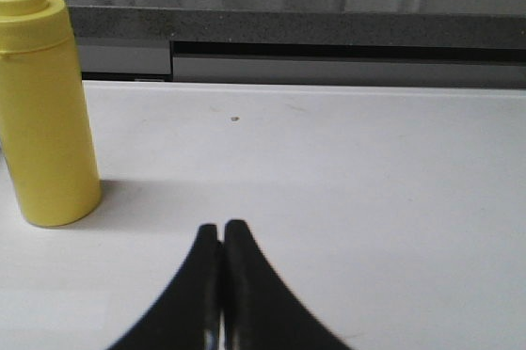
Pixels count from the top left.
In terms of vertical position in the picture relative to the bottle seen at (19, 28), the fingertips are further down.
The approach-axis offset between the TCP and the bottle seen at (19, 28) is 7.2 inches.
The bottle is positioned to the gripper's left.
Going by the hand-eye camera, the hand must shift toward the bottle up.
